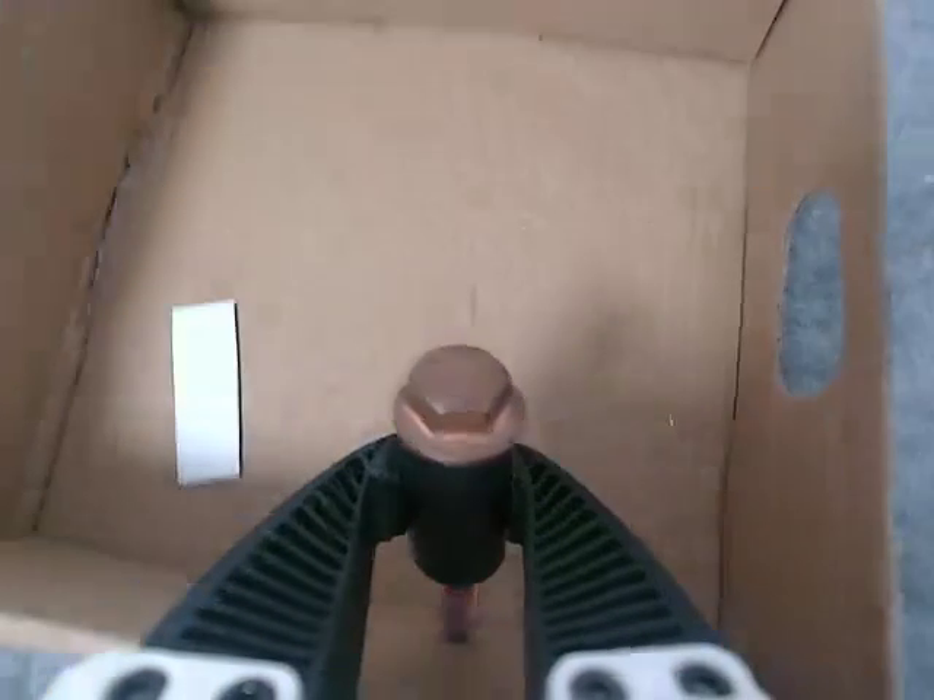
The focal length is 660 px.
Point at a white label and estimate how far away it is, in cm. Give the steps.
Pixel: (206, 391)
Opposite edges: (203, 303), (210, 482)
Span in the image = √((210 − 203)² + (482 − 303)²) = 179 px
True span ≈ 5.4 cm
Distance = focal length × true span / span in the image = 660 × 5.4 / 179 = 19.9 cm
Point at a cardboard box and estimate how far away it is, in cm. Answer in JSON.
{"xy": [584, 219], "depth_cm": 20.5}
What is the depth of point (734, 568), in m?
0.168
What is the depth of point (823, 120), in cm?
15.9
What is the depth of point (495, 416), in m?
0.101
